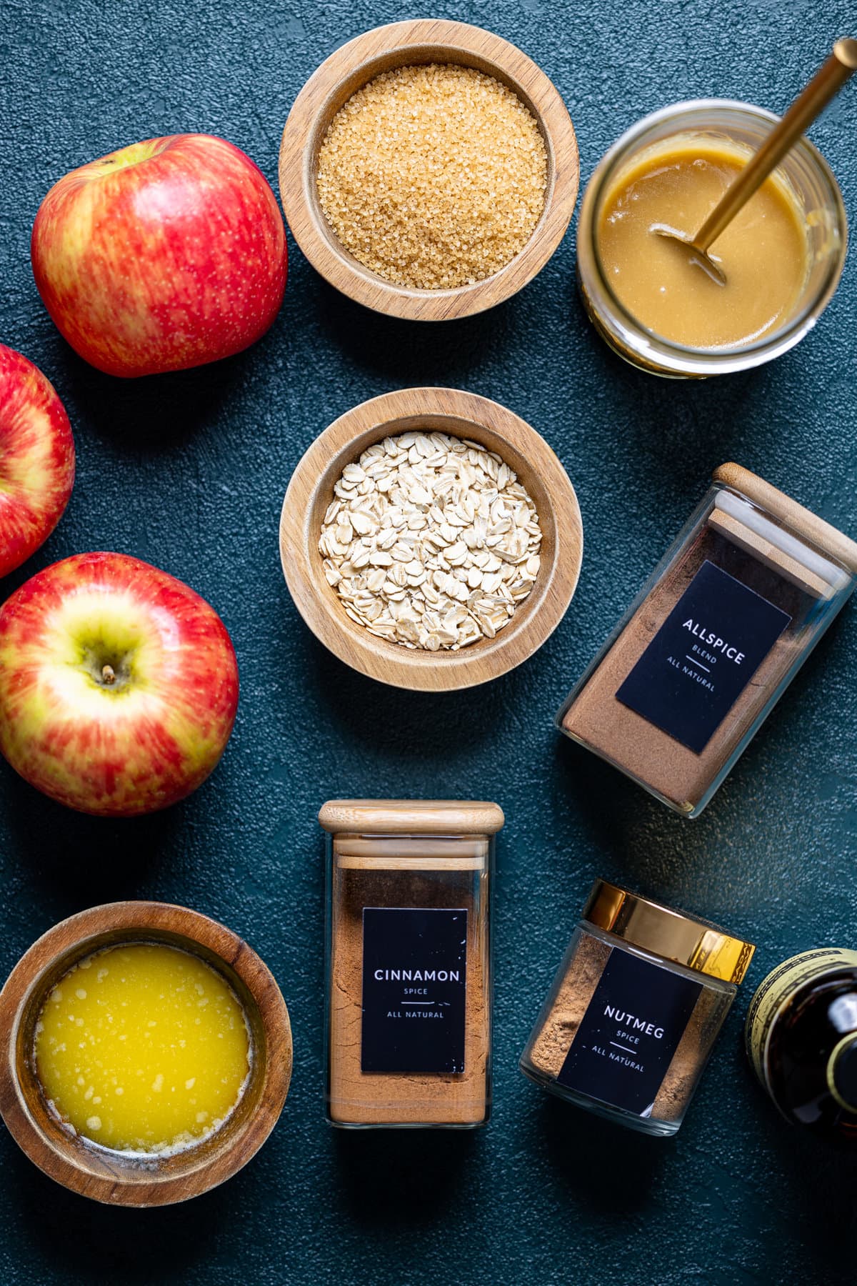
Q: depth of the wooden bowl of oats located at x=432, y=538
A. 15.8cm
B. 51.3cm
C. 23.4cm
D. 34.7cm
A: B
Q: What is the distance between the camera and the wooden bowl located at x=455, y=424?
A. 51.5cm
B. 26.6cm
A: A
Q: Please estimate how far the red apple located at x=162, y=255 lies from the wooden bowl located at x=455, y=424.
A. 10.6cm
B. 106.2cm
C. 22.8cm
D. 49.2cm
A: A
